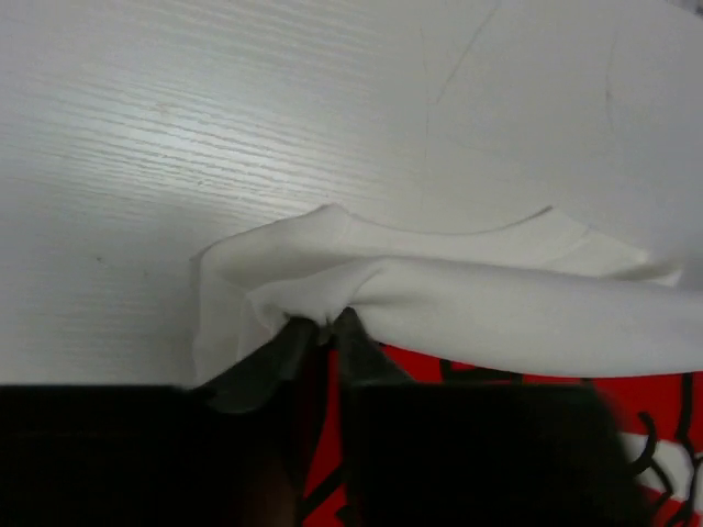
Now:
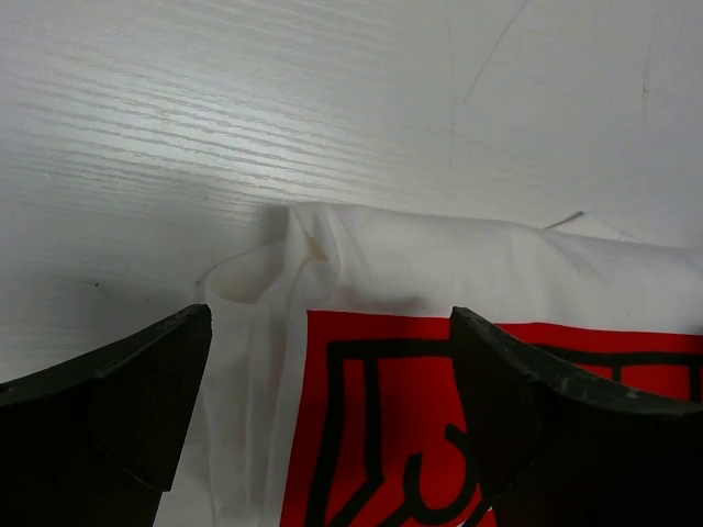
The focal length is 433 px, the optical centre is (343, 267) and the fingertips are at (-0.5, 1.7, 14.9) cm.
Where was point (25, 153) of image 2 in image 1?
[40, 138]
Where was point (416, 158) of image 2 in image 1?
[393, 152]
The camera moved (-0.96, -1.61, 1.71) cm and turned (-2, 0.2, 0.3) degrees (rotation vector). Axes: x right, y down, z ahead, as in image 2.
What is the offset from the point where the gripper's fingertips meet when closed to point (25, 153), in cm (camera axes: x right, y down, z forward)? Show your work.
Same point in image 1: (40, 138)
Lens distortion: small
Corrected for the turn = (40, 138) rotated by (2, -0.2, -0.3) degrees = (34, 123)
Parallax in y = 123 - 153 = -30 px
Pixels from centre = 123 - 267 = -144 px
Depth = (focal length * move down - pixels from centre * move ahead) / parallax = (433 * (-1.61) - (-144) * 1.71) / (-30) = (-697.13 - (-246.24)) / (-30) = -450.89 / (-30) = 15.0 cm
Right of the camera ≈ -11.2 cm
Down from the camera ≈ -4.0 cm
Offset = (right, down, depth) - fingertips = (-11.2, -4.0, 15.0) - (-0.5, 1.7, 14.9) = (-10.7, -5.7, 0.1) cm
Would closing now pinch that exact spot? no
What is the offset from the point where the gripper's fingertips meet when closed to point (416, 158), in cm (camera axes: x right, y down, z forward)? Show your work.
Same point in image 1: (393, 152)
Lens distortion: small
Corrected for the turn = (393, 152) rotated by (2, -0.2, -0.3) degrees = (391, 135)
Parallax in x = 391 - 416 = -25 px
Pixels from centre = 391 - 343 = 48 px
Depth = (focal length * move right - pixels from centre * move ahead) / parallax = (433 * (-0.96) - 48 * 1.71) / (-25) = (-415.68 - 82.08) / (-25) = -497.76 / (-25) = 19.9 cm
Right of the camera = (x - centre x) * depth / focal length = (416 - 343) * 19.9 / 433 = 3.4 cm
Down from the camera = (y - centre y) * depth / focal length = (158 - 267) * 19.9 / 433 = -5.0 cm
Offset = (right, down, depth) - fingertips = (3.4, -5.0, 19.9) - (-0.5, 1.7, 14.9) = (3.9, -6.7, 5.0) cm
Would closing now pinch that exact spot? no
